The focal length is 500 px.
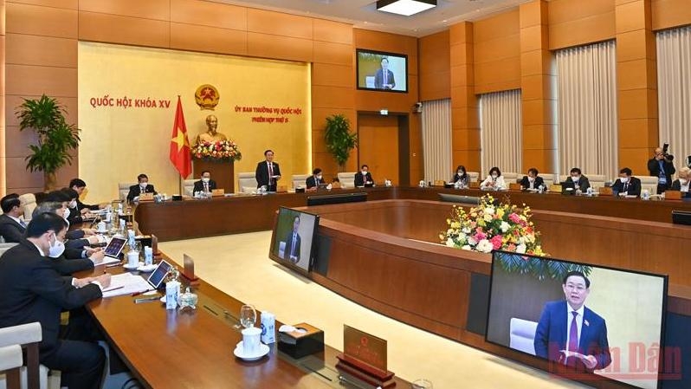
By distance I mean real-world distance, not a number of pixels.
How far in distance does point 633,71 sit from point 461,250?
7033 mm

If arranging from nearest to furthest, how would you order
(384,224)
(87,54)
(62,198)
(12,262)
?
1. (12,262)
2. (62,198)
3. (384,224)
4. (87,54)

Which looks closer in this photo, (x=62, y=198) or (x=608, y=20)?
(x=62, y=198)

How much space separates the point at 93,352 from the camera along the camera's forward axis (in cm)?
256

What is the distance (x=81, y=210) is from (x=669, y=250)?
625 cm

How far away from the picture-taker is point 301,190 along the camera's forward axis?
339 inches

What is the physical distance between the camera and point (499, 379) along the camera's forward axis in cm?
280

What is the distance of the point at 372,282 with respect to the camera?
411 cm

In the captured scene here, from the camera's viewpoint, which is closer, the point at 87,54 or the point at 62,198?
the point at 62,198

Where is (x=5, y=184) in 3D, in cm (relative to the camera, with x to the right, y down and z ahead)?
(-557, -17, 827)

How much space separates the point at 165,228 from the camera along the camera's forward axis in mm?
7145

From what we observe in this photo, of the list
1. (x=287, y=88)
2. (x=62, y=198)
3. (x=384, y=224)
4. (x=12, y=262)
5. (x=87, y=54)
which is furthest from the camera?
(x=287, y=88)

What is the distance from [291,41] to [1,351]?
996cm

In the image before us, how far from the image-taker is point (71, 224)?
214 inches

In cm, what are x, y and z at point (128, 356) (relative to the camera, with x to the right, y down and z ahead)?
(-80, 60, 187)

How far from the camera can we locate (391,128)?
45.1ft

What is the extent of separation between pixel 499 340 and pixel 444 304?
1.74 feet

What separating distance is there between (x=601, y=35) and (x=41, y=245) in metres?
9.79

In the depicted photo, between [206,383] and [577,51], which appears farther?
[577,51]

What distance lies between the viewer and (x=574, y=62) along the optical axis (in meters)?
9.98

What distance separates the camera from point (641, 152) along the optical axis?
8664 mm

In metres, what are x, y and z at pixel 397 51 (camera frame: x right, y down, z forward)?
(1.34, -3.71, 13.09)

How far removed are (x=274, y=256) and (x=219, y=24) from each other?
20.4ft
